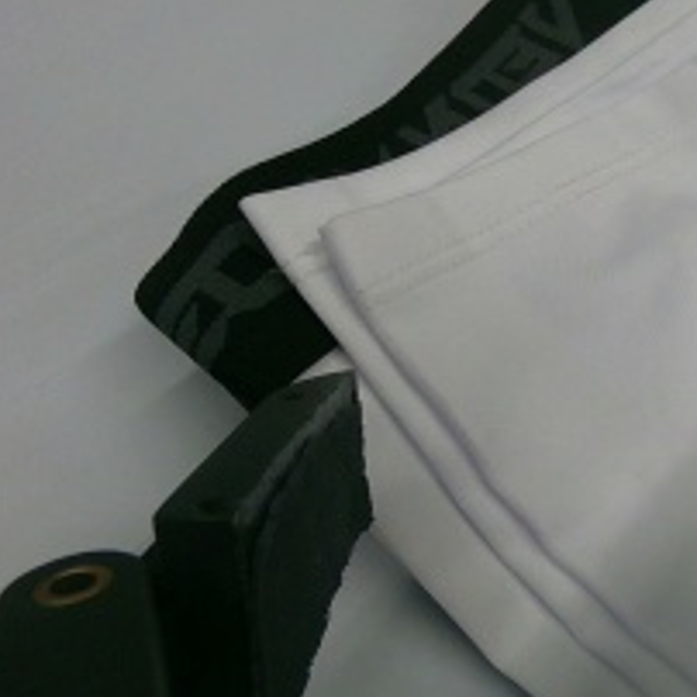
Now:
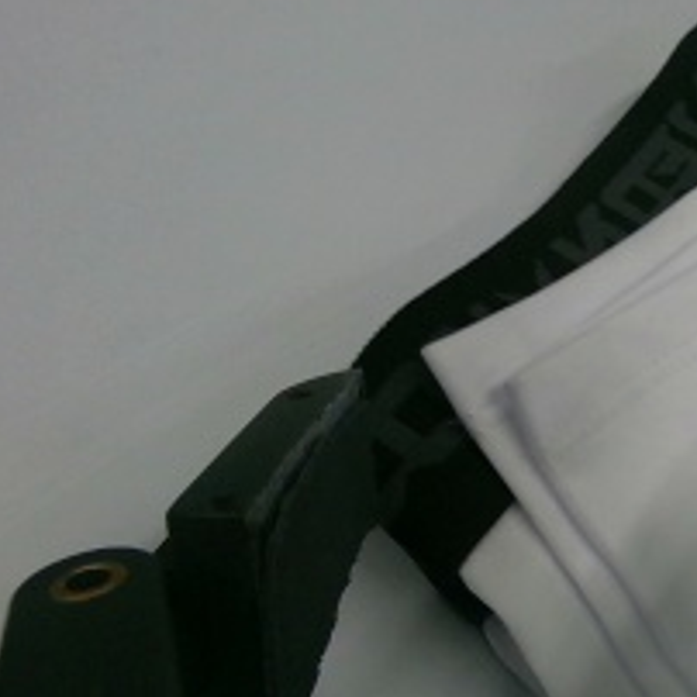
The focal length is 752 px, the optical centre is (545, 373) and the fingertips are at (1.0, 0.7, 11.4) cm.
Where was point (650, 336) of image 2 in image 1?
[486, 204]
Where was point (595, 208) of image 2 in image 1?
[443, 100]
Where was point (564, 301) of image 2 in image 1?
[400, 173]
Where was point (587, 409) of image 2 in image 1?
[413, 262]
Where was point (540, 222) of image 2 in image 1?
[388, 112]
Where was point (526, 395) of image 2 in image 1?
[344, 241]
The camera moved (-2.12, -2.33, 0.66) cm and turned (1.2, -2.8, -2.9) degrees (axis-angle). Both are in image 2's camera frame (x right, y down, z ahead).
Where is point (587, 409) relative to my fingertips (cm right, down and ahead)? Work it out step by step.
Same point in image 1: (413, 262)
Lens distortion: small
Without the rotation = (413, 262) rotated by (-1.2, 2.8, 2.9) degrees = (456, 273)
Disparity in y = 273 - 409 = -136 px
Pixels from centre = 273 - 373 = -100 px
Depth = (focal length × move down - pixels from centre × move ahead) / disparity = (752 × (-2.33) - (-100) × 0.66) / (-136) = (-1752.16 - (-66)) / (-136) = -1686.16 / (-136) = 12.4 cm
Right of the camera = (x - centre x) × depth / focal length = (587 - 545) × 12.4 / 752 = 0.7 cm
Down from the camera = (y - centre y) × depth / focal length = (409 - 373) × 12.4 / 752 = 0.6 cm
From the fingertips = (right, down, depth) - fingertips = (0.7, 0.6, 12.4) - (1.0, 0.7, 11.4) = (-0.3, -0.1, 1.0) cm
Between the fingers? maybe
